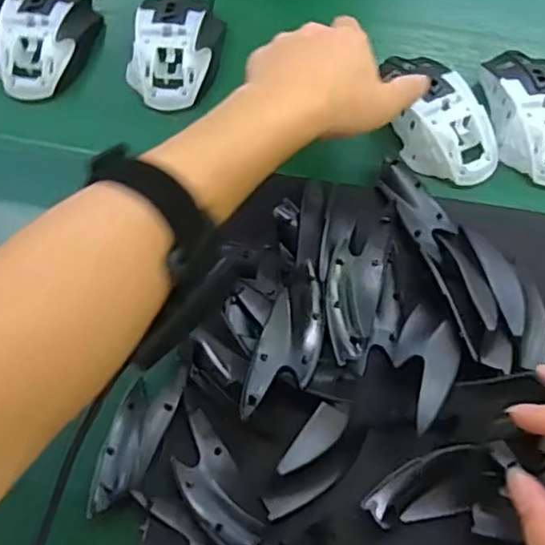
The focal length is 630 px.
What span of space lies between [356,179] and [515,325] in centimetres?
16.8

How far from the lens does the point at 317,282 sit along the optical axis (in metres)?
0.38

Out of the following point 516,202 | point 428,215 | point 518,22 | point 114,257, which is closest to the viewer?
point 114,257

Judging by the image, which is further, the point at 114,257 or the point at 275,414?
the point at 275,414

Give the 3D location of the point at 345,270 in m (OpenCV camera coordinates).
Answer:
(0.044, -0.002, 0.382)

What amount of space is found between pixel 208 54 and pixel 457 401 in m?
0.30

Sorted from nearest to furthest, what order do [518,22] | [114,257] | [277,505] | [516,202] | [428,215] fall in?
[114,257], [277,505], [428,215], [516,202], [518,22]

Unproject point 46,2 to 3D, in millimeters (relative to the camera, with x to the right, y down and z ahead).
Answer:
(-177, -210, 466)

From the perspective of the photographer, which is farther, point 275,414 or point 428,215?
point 428,215

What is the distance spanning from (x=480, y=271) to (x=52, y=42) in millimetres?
347

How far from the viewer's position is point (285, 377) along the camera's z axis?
1.180ft

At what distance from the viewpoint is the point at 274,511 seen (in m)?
0.35

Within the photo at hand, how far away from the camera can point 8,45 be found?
18.03 inches

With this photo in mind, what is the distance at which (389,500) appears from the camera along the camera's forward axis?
1.125 ft

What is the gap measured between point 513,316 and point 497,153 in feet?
0.45

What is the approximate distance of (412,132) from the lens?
44.7 cm

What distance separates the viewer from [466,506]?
354 mm

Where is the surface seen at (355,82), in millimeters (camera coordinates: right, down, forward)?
(47, -107, 345)

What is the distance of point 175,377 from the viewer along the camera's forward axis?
0.37 meters

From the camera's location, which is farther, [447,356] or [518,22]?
[518,22]

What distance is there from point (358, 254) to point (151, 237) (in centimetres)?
16.1

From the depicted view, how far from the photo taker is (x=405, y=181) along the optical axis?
0.42 meters
